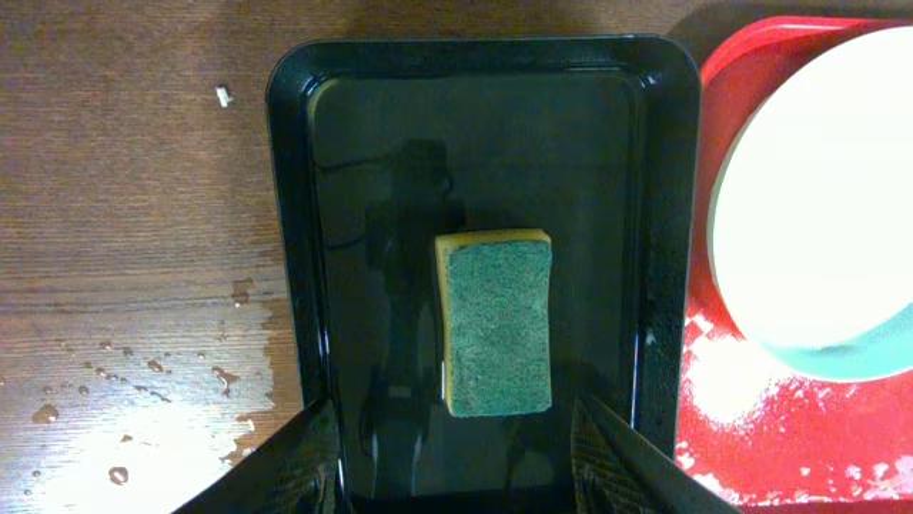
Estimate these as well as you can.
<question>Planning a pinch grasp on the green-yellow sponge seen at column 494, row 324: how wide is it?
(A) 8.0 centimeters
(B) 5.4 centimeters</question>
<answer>B</answer>
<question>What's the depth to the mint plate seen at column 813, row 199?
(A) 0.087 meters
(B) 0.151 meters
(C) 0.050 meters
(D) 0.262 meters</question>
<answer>D</answer>
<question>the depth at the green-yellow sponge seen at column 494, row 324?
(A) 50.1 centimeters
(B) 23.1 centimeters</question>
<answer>B</answer>
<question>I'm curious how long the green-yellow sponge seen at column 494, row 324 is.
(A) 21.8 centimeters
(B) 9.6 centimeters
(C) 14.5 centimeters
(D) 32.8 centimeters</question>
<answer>B</answer>
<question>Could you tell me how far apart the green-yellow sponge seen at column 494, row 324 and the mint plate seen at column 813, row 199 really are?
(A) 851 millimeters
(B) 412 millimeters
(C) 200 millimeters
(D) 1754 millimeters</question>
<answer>C</answer>
